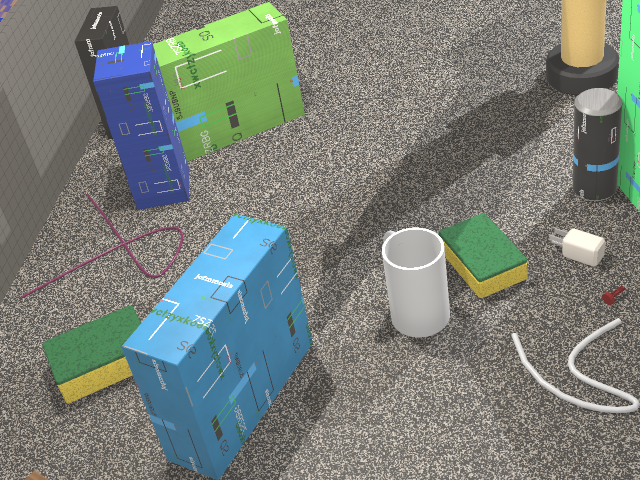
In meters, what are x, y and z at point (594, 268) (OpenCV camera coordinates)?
(0.311, 0.032, 1.148)

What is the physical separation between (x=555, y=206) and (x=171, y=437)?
21.60 inches

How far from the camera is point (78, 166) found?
1447 millimetres

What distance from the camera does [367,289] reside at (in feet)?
3.858

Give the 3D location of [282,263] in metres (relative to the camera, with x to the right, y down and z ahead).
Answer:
(-0.038, 0.024, 1.020)

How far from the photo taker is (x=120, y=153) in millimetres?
1288

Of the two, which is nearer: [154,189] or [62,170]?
[154,189]

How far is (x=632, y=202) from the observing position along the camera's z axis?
1218 millimetres

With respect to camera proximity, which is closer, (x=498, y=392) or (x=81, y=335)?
(x=498, y=392)

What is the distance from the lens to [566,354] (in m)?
1.061

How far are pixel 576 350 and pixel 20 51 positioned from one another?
3.159ft

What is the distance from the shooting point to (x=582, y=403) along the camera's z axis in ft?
3.294

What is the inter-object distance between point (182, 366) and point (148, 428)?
199mm

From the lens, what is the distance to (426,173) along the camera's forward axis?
51.97 inches

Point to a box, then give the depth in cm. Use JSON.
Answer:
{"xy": [221, 344], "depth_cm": 95.0}

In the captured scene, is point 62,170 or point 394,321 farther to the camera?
point 62,170

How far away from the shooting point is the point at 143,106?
4.088ft

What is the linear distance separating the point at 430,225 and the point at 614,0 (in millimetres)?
579
